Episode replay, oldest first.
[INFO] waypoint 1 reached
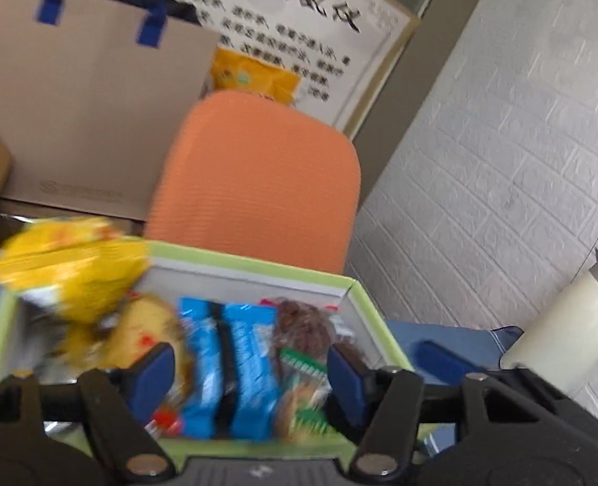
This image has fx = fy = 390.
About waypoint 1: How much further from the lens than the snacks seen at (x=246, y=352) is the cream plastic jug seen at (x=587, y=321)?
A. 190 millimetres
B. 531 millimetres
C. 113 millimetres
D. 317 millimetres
A
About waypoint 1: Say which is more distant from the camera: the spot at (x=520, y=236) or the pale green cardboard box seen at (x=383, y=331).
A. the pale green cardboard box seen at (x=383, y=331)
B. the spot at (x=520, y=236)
B
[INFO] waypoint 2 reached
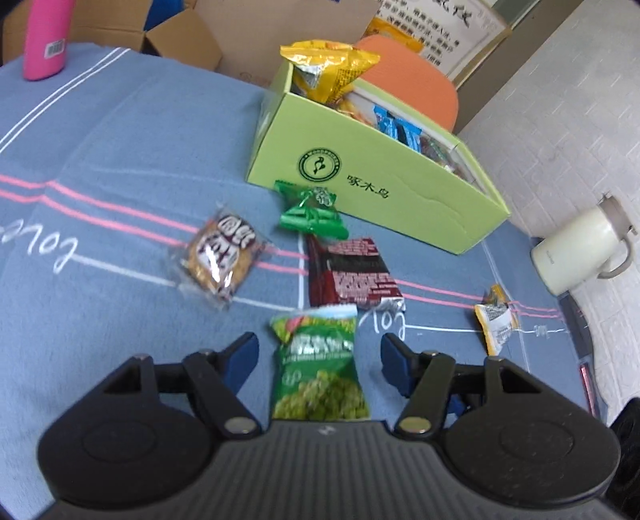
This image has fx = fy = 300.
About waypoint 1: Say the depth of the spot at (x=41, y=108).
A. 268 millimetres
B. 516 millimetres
B
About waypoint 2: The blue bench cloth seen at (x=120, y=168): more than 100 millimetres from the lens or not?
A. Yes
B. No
A
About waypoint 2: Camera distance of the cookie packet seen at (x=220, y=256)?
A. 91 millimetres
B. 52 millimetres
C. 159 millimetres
C
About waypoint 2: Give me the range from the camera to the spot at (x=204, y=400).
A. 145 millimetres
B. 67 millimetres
B
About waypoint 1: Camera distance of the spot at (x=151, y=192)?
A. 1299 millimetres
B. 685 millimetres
B
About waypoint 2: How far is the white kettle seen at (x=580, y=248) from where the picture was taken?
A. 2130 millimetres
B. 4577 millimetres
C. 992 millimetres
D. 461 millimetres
D
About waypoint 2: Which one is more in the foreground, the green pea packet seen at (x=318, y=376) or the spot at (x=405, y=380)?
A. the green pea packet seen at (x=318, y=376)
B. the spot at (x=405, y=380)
B
